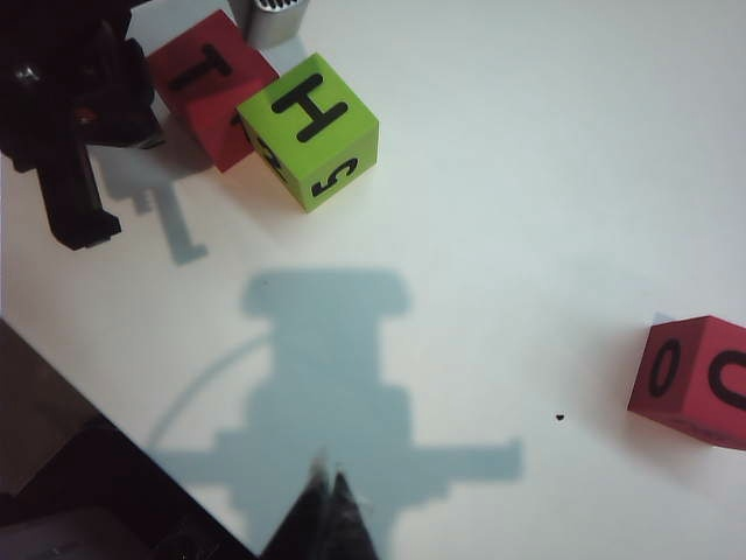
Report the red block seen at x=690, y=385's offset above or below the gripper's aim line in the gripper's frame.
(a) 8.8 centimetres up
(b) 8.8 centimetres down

b

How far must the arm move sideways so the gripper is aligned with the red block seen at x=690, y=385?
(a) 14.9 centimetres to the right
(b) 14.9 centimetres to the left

a

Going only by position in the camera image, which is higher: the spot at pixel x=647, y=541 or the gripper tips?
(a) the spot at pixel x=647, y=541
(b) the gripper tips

b

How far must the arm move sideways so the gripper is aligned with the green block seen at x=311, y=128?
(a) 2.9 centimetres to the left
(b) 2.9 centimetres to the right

a

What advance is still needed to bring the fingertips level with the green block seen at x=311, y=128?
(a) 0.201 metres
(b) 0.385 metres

a

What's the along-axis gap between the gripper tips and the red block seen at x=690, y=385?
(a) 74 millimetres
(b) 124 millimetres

b

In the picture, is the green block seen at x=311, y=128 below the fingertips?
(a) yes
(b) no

b

